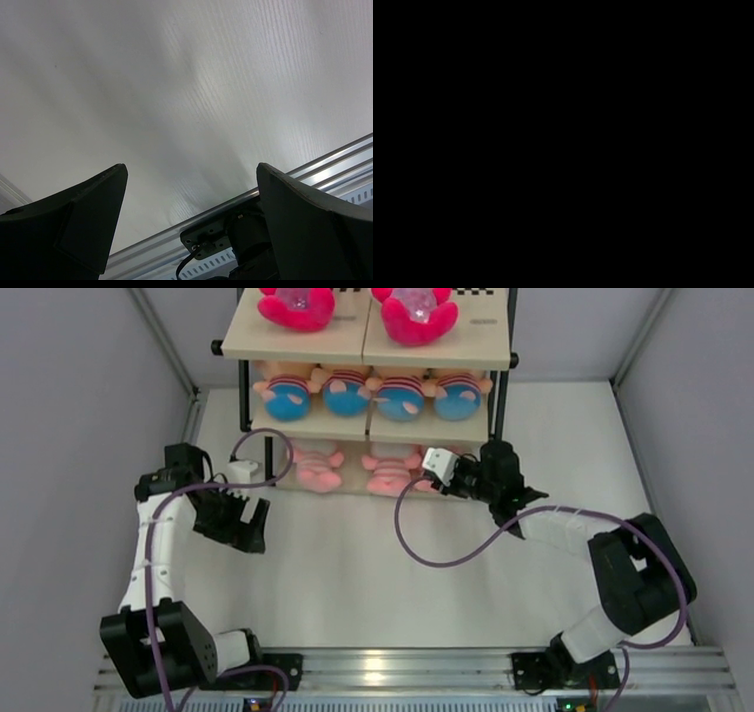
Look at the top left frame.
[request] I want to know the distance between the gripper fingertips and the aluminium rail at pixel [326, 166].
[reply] around 28cm
